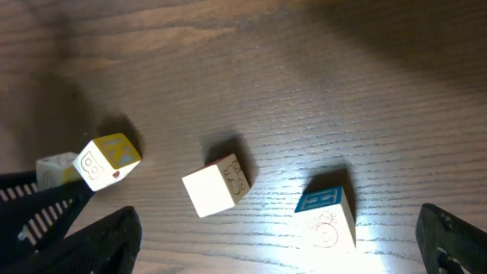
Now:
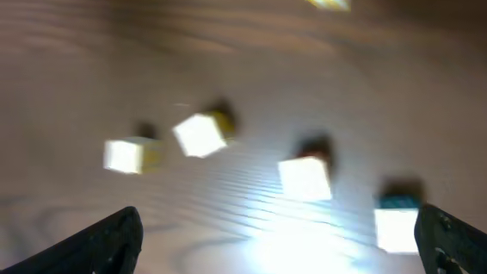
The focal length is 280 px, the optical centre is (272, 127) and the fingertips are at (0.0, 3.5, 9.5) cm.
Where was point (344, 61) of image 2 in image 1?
[231, 47]
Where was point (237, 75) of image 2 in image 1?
[126, 88]
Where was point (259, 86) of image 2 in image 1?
[151, 95]
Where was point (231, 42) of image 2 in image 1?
[112, 53]
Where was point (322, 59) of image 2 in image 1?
[208, 49]
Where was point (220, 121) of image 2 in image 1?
[112, 146]
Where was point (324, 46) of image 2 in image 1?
[206, 33]
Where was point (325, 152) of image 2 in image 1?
[237, 155]
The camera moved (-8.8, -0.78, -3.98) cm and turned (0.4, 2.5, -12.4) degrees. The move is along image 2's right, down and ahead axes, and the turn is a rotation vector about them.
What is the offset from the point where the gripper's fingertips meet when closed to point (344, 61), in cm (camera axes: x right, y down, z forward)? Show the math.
Match in image 1: (231, 47)
Lens distortion: small
Corrected for the turn = (231, 47) rotated by (-0.4, -2.5, 12.4) degrees = (237, 40)
Parallax in x = 237 - 344 = -107 px
Pixels from centre = 237 - 272 = -35 px
Depth = (focal length * move right - pixels from centre * move ahead) / parallax = (280 * (-8.8) - (-35) * (-3.98)) / (-107) = (-2464 - 139.3) / (-107) = -2603.3 / (-107) = 24.3 cm
Right of the camera = (x - centre x) * depth / focal length = (344 - 272) * 24.3 / 280 = 6.2 cm
Down from the camera = (y - centre y) * depth / focal length = (61 - 127) * 24.3 / 280 = -5.7 cm
Offset = (right, down, depth) - fingertips = (6.2, -5.7, 24.3) - (0.0, 3.5, 9.5) = (6.2, -9.2, 14.8) cm
Between the fingers? no
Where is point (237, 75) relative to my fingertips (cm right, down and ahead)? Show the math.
Match in image 1: (126, 88)
Lens distortion: small
Corrected for the turn = (126, 88) rotated by (-0.4, -2.5, 12.4) degrees = (122, 57)
Parallax in x = 122 - 237 = -115 px
Pixels from centre = 122 - 272 = -150 px
Depth = (focal length * move right - pixels from centre * move ahead) / parallax = (280 * (-8.8) - (-150) * (-3.98)) / (-115) = (-2464 - 597) / (-115) = -3061 / (-115) = 26.6 cm
Right of the camera = (x - centre x) * depth / focal length = (237 - 272) * 26.6 / 280 = -3.3 cm
Down from the camera = (y - centre y) * depth / focal length = (75 - 127) * 26.6 / 280 = -4.9 cm
Offset = (right, down, depth) - fingertips = (-3.3, -4.9, 26.6) - (0.0, 3.5, 9.5) = (-3.3, -8.4, 17.1) cm
Between the fingers? no
